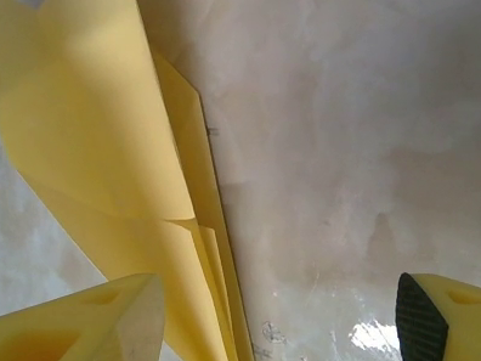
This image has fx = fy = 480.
Operator: How far ahead along the tool axis is the plane seen at x=100, y=136 from the TCP? In cm, please.
Robot: Still 8.8 centimetres.
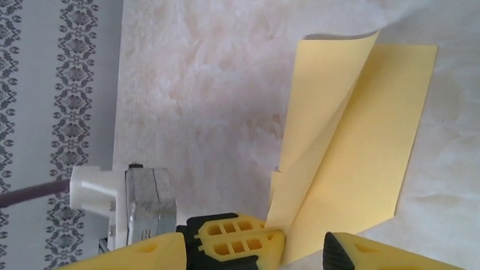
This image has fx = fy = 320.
Operator: How far ahead along the tool axis is the paper seen at x=362, y=151 from the TCP? In cm, please.
Robot: Still 9.7 centimetres.
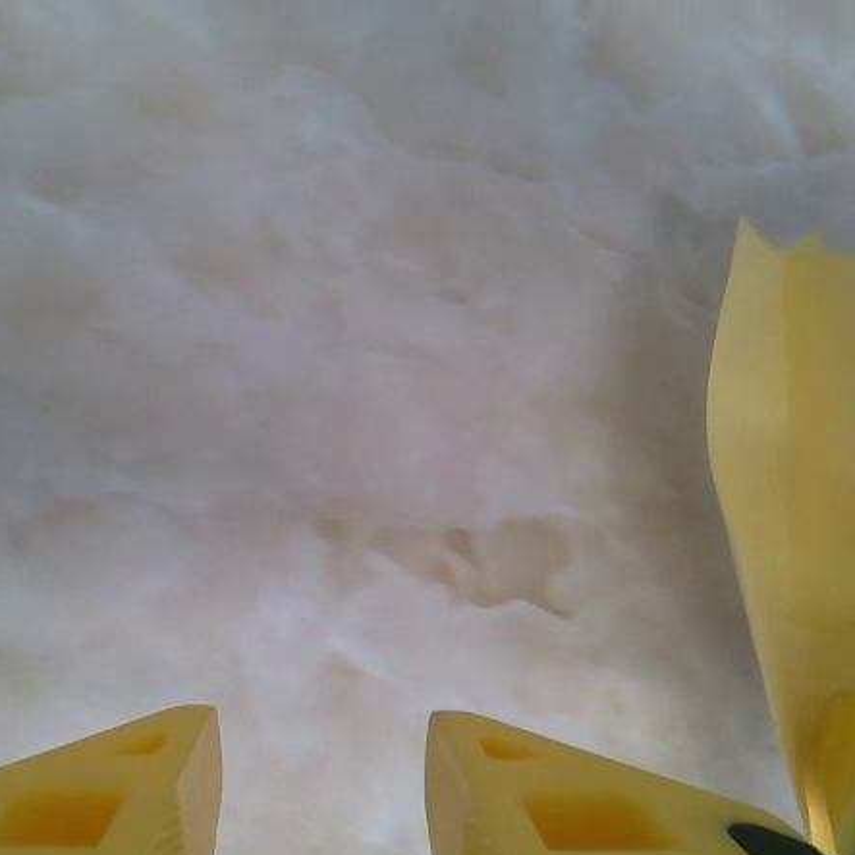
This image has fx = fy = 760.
Operator: How far ahead along the tool axis is the plane seen at x=834, y=524 from the TCP? In cm, please.
Robot: Still 10.9 centimetres.
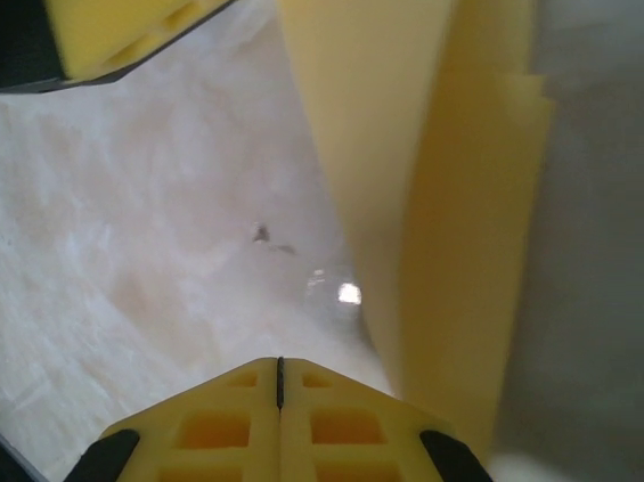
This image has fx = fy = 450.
Operator: How far ahead along the tool axis is the paper seen at x=428, y=163 from the TCP? In cm, please.
Robot: Still 0.8 centimetres.
